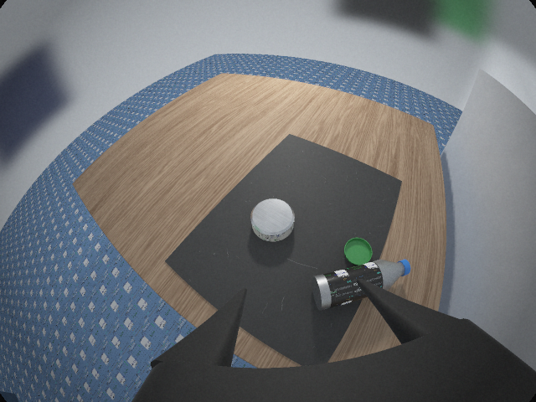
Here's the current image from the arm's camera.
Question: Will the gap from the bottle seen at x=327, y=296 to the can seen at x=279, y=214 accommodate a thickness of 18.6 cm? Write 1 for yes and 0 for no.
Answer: 0

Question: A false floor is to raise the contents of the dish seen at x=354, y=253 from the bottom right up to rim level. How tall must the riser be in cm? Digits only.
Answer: 0.8

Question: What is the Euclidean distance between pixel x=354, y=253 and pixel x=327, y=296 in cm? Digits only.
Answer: 12.8

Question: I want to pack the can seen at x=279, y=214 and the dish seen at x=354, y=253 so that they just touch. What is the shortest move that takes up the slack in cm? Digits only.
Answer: 10.8

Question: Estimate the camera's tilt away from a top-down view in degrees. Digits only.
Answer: 37

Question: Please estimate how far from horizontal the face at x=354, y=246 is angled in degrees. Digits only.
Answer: 0

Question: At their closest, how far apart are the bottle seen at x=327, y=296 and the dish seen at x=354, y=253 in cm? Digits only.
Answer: 1.0

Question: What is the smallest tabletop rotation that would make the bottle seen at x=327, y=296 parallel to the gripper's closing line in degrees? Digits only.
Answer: 7

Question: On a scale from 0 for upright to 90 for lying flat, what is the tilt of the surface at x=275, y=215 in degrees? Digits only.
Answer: 90

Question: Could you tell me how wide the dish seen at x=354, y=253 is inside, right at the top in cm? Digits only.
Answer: 5.5

